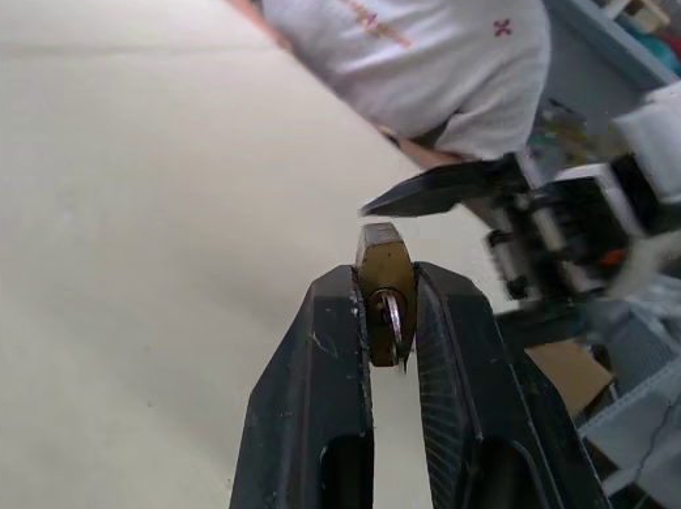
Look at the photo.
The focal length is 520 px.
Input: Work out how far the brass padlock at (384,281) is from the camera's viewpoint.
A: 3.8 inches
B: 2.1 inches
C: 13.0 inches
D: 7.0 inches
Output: A
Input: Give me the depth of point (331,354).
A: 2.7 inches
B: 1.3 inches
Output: A
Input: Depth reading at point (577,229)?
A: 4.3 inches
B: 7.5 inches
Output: B
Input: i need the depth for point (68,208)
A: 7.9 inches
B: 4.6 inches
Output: A
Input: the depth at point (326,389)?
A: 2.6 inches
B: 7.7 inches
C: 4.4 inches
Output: A
